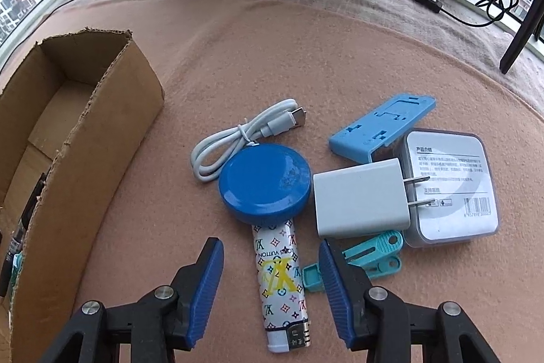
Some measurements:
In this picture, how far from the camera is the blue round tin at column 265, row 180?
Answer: 5.3 in
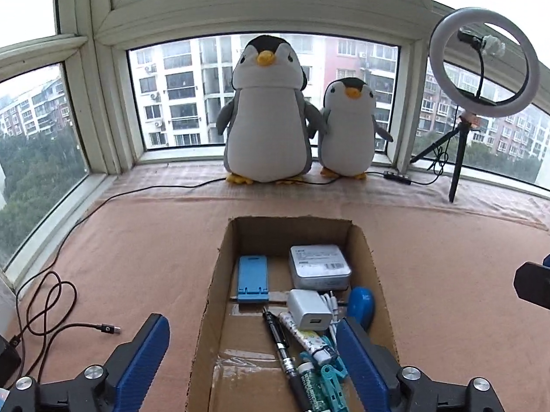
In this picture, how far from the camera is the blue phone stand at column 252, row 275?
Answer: 13.5 in
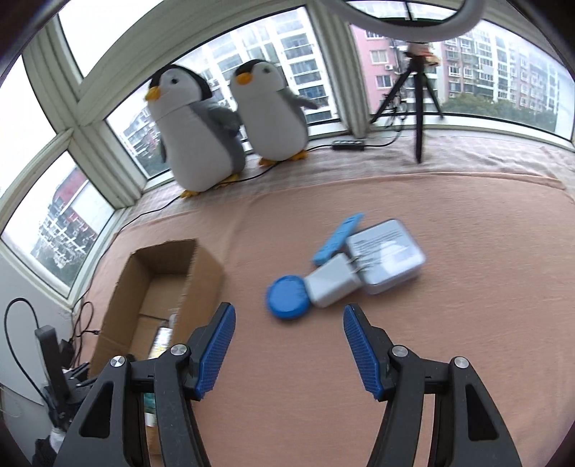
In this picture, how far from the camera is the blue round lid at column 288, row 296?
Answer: 9.0 in
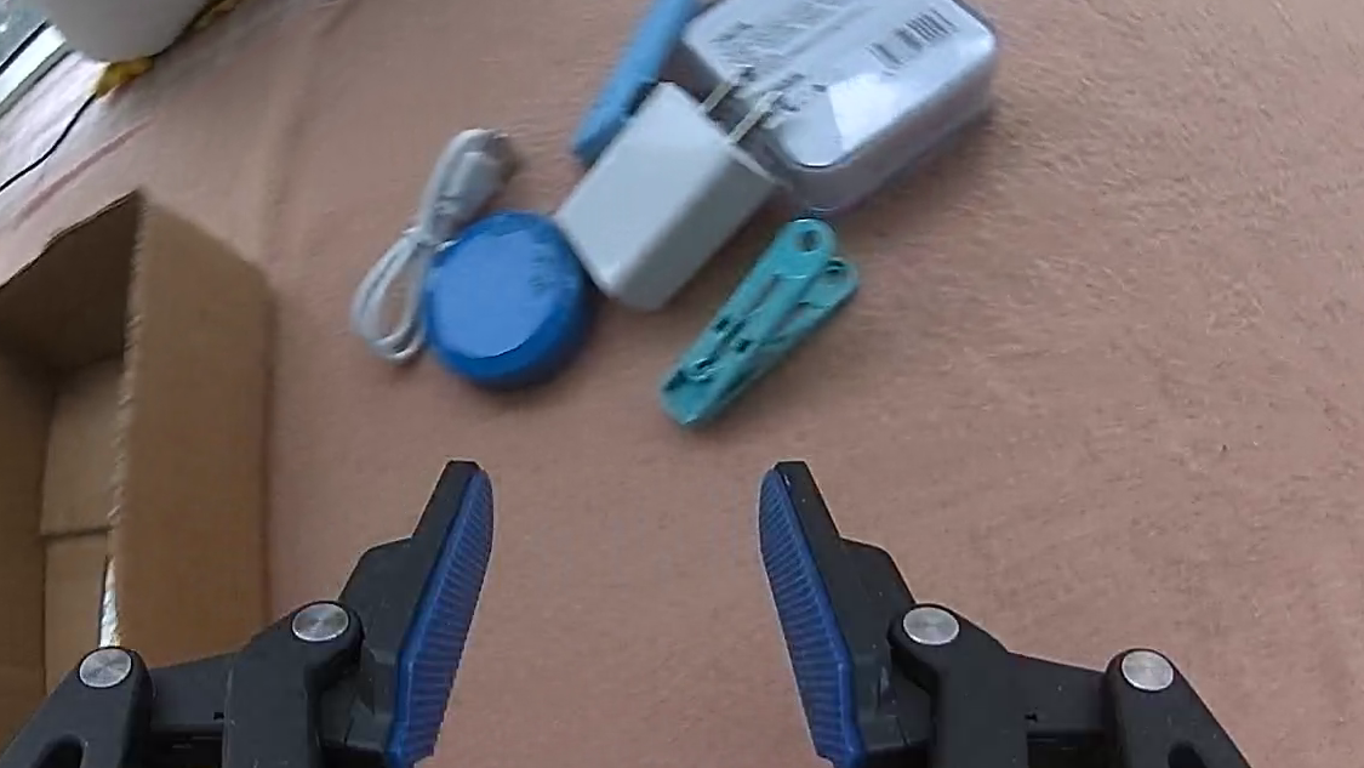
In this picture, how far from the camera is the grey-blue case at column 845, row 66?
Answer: 7.2 in
